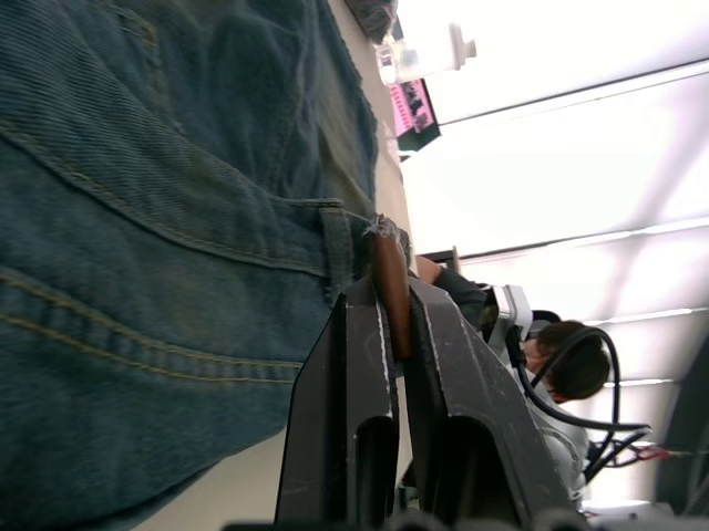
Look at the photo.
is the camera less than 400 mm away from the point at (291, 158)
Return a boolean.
true
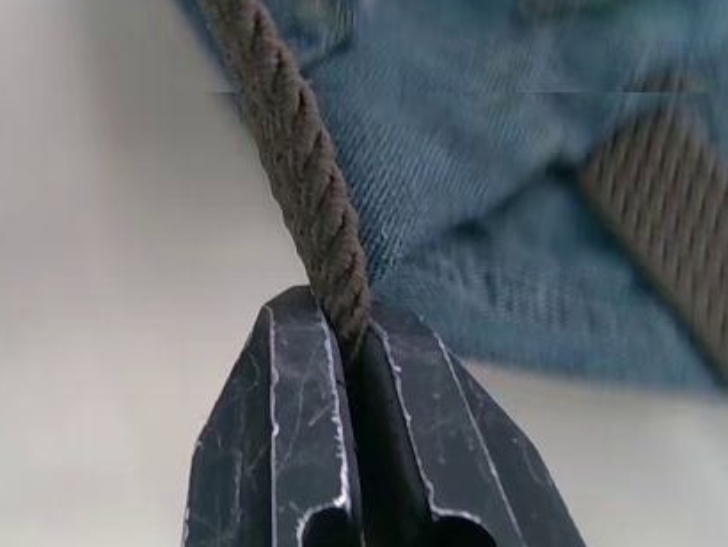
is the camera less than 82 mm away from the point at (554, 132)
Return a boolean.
false
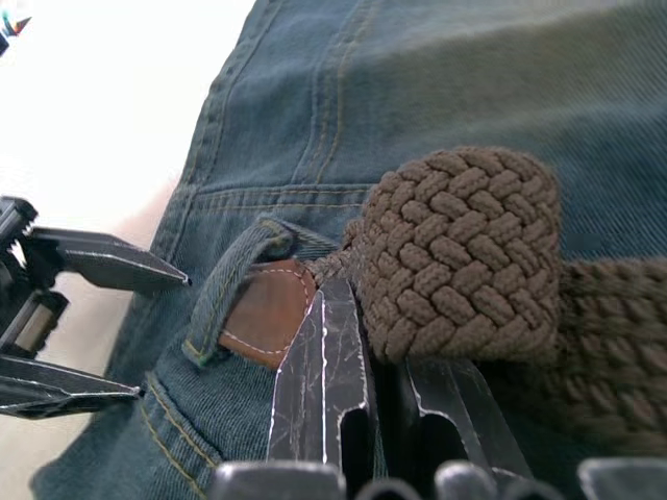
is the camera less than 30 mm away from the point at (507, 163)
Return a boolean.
false
